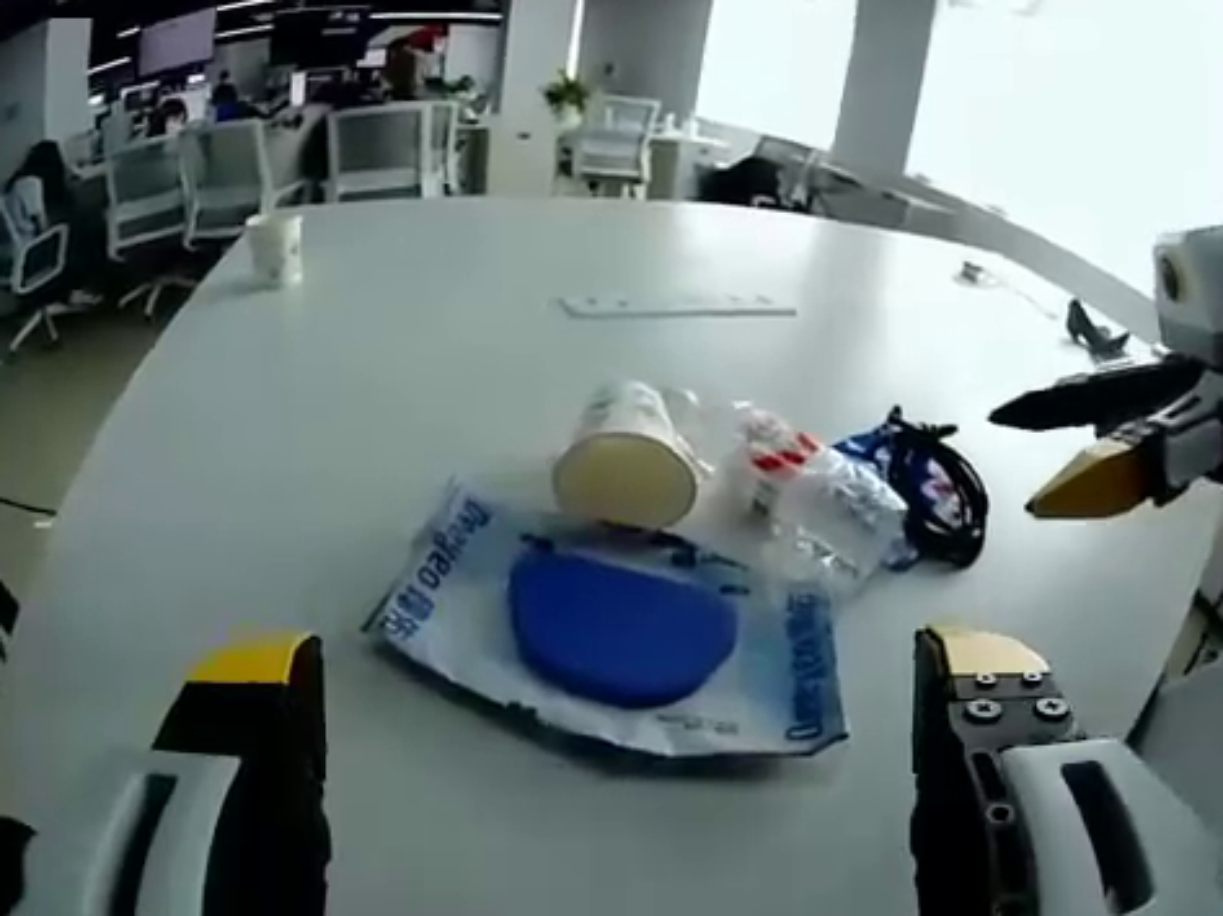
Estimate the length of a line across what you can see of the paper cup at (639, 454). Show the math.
True span ≈ 6.4 cm
Edge pixels: (572, 442), (694, 465)
Span in the image = √((694 - 572)² + (465 - 442)²) = 124 px
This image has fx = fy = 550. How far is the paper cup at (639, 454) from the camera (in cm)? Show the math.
Depth = focal length · true span / span in the image = 550 · 6.4 / 124 = 28.4 cm
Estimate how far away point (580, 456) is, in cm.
27.8
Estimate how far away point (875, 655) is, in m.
0.242
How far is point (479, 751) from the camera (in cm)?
18.6
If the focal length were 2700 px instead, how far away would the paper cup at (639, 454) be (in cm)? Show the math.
Depth = focal length · true span / span in the image = 2700 · 6.4 / 124 = 139.4 cm
